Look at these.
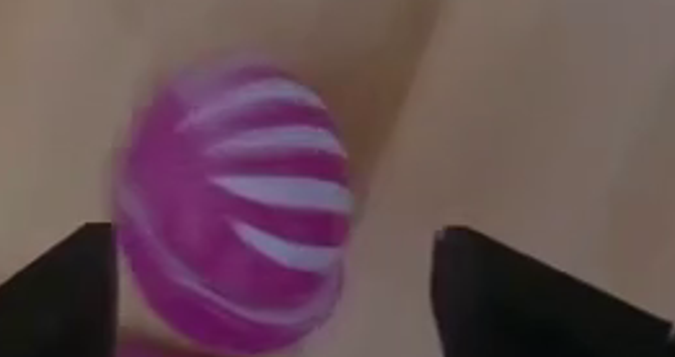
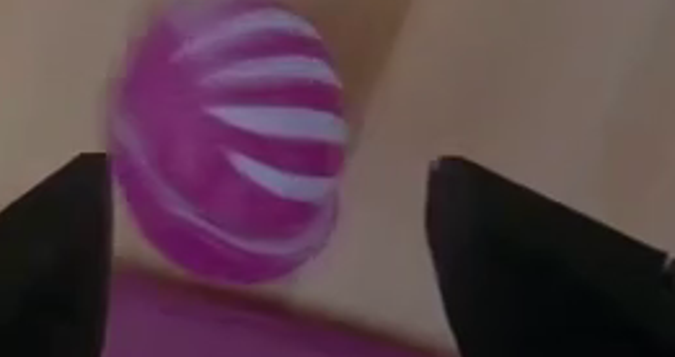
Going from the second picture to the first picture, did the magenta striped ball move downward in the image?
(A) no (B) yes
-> (B) yes
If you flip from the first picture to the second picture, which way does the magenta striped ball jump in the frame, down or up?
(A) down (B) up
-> (B) up
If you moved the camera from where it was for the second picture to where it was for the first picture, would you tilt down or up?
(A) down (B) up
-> (B) up
